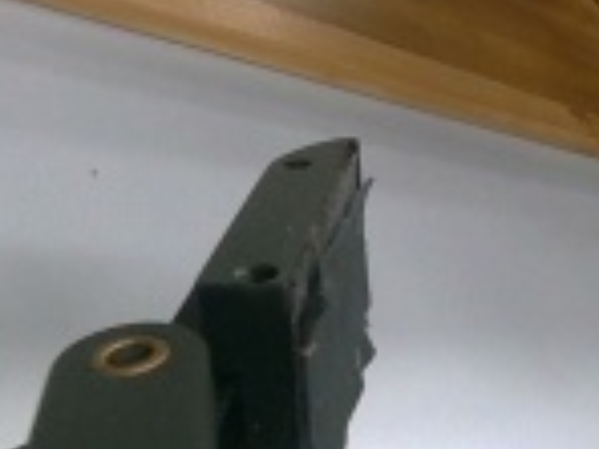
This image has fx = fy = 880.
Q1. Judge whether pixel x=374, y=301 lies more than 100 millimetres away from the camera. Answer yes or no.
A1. yes

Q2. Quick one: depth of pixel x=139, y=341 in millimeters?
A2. ~83 millimetres

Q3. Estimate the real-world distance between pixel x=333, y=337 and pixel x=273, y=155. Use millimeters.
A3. ~162 millimetres

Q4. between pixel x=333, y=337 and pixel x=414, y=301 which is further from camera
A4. pixel x=414, y=301

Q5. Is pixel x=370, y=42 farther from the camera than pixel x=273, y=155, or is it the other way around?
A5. pixel x=370, y=42

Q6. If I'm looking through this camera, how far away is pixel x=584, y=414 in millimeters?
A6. ~255 millimetres

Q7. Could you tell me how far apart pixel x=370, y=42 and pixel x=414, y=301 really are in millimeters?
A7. ~111 millimetres

